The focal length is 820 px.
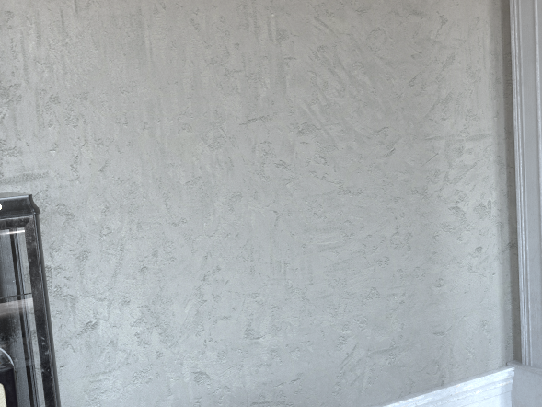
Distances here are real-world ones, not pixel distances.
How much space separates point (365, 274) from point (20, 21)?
182 cm

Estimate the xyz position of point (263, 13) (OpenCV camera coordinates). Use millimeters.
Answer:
(-30, -780, 3400)

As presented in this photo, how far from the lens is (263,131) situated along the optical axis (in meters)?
3.42

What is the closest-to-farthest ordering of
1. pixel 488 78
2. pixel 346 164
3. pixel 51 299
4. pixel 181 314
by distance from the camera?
pixel 51 299, pixel 181 314, pixel 346 164, pixel 488 78

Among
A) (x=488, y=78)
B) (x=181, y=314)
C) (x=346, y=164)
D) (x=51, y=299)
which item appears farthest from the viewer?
(x=488, y=78)

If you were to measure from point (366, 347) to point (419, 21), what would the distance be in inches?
60.4

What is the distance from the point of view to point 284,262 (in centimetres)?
350

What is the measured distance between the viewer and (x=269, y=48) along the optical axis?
3420mm

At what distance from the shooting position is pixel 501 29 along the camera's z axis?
4.10 metres

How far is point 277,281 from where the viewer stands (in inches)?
137

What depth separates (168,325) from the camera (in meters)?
3.23

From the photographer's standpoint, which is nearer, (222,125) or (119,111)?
(119,111)

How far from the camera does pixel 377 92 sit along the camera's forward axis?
372cm

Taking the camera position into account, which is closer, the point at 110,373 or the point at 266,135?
the point at 110,373

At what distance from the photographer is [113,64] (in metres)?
3.08

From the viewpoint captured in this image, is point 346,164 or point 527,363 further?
point 527,363

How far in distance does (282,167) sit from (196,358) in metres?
0.88

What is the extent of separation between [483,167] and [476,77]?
17.4 inches

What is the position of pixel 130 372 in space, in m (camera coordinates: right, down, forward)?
(-0.55, 0.66, 3.15)

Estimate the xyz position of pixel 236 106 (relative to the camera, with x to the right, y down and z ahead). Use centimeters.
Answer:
(-14, -39, 335)

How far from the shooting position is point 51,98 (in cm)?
297

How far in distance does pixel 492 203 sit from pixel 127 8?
2.08 meters

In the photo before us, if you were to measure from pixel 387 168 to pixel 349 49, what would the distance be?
0.57 metres
